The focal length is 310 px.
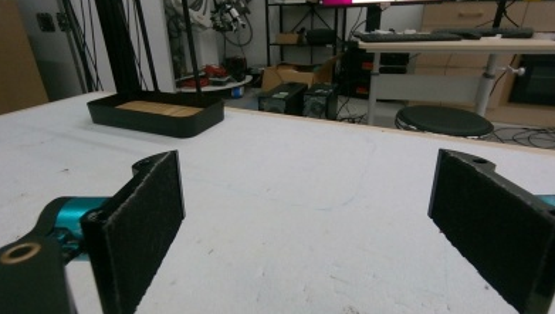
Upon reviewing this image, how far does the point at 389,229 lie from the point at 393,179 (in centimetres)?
7.8

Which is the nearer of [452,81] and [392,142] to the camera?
[392,142]

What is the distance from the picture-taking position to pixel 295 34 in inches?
115.89

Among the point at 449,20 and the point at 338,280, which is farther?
the point at 449,20

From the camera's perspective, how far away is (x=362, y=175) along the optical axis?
30.7 centimetres

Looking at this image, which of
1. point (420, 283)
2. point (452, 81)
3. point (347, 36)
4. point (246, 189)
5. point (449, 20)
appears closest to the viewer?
point (420, 283)

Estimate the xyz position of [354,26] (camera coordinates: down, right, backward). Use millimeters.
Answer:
(-1237, 725, -2910)

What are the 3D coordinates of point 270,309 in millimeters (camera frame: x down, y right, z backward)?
(86, -4, -174)

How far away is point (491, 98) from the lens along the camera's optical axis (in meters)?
2.183

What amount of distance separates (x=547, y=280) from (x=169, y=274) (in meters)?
0.190

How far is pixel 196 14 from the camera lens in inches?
107.86

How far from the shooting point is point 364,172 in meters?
0.313

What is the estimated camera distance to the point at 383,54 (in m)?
2.608

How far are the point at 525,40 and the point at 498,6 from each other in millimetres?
338

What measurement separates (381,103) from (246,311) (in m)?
2.832

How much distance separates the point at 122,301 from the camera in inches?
2.56

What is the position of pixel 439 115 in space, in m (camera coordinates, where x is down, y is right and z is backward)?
(-0.149, 0.586, -1.120)

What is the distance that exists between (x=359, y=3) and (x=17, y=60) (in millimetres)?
1693

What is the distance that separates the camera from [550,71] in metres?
2.046

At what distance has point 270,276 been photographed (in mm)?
195

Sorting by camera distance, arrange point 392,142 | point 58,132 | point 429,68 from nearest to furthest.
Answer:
point 392,142, point 58,132, point 429,68

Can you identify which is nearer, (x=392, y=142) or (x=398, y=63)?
(x=392, y=142)

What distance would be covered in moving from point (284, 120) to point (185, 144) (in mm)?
150
